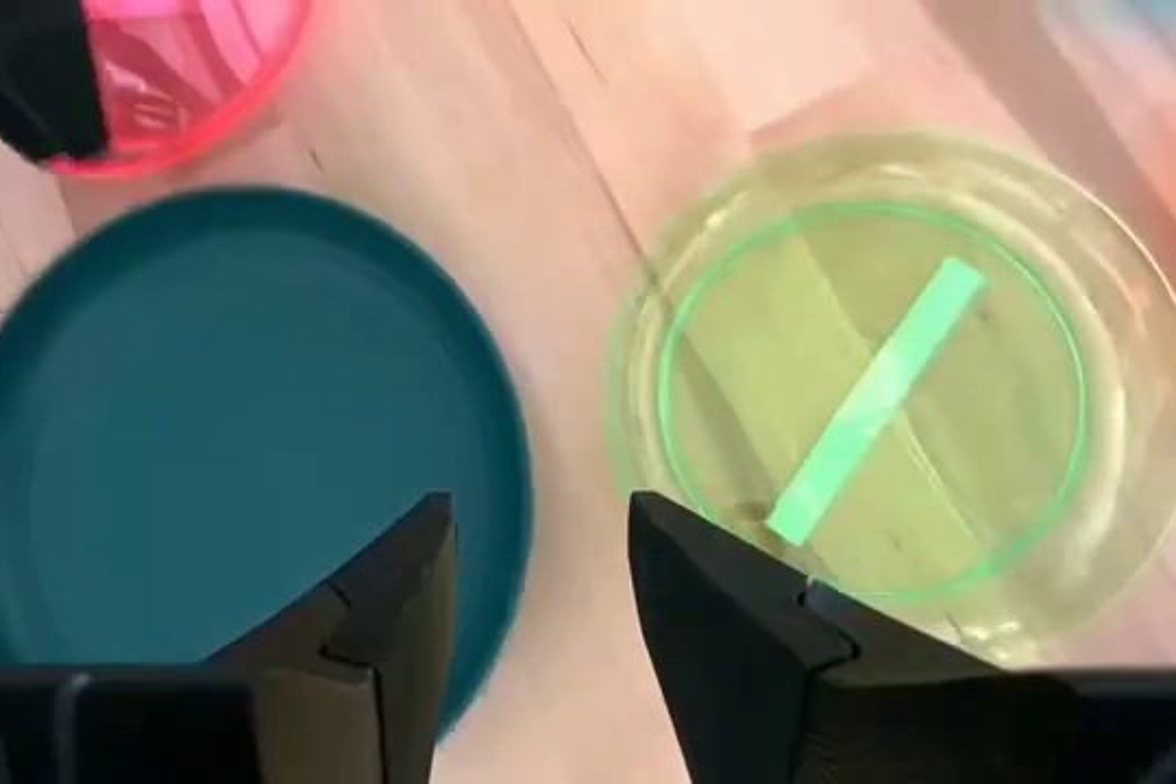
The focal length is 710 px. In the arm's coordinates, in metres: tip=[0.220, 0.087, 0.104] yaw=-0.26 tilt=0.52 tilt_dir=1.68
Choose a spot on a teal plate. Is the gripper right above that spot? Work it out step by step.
Teal plate: at (240, 382)
Spot straight below the gripper: (595, 500)
Error right in the image ≈ -0.118 m
Error up in the image ≈ 0.039 m
Image right, in the arm's axes = (cos(yaw), sin(yaw)) = (cos(-0.26), sin(-0.26)) = (0.966, -0.257)
Image up, in the arm's axes = (-sin(yaw), cos(yaw)) = (0.257, 0.966)
Move = error right × image right + error up × image up = -0.118 × (0.966, -0.257) + 0.039 × (0.257, 0.966) = (-0.104, 0.068) m
Target = tip + move = (0.220, 0.087) + (-0.104, 0.068) = (0.116, 0.155) m
Distance to move = √((-0.104)² + 0.068²) = 0.124 m
Lined up (within 0.02 m)? 0.124 ≥ 0.02, so no
